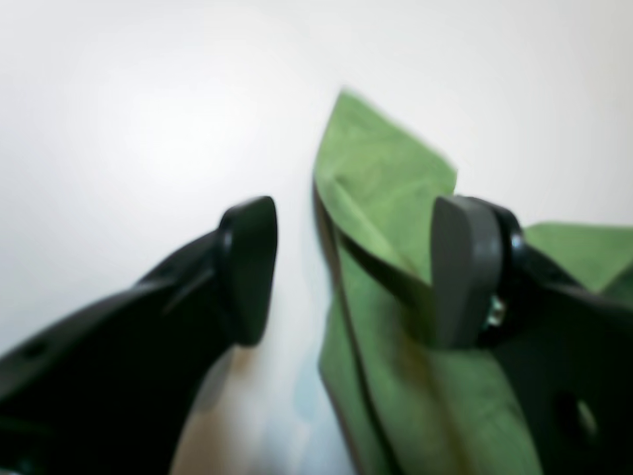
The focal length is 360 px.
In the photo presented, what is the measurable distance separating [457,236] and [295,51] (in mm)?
151

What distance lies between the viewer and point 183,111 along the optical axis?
171 mm

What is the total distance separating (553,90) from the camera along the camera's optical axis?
25.5cm

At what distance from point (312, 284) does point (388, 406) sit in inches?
2.57

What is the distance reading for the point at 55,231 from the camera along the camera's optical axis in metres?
0.151

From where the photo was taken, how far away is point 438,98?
0.714 ft

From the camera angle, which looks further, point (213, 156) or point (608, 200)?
point (608, 200)

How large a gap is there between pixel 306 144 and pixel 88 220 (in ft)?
0.331

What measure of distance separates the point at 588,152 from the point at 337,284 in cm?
23.8

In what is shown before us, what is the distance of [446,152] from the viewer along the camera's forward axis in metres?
0.214

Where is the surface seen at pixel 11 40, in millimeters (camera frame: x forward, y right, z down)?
(156, -121, -78)

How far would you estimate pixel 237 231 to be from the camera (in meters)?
0.090

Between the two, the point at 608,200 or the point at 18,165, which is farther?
the point at 608,200

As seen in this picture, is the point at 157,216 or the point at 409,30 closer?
the point at 157,216

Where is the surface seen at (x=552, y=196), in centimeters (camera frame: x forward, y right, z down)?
(23.9, 17.0, -2.9)

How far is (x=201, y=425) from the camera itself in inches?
6.12

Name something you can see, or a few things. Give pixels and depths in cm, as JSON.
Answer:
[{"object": "t-shirt", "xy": [384, 173], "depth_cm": 17.9}]

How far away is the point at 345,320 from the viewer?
6.49 inches
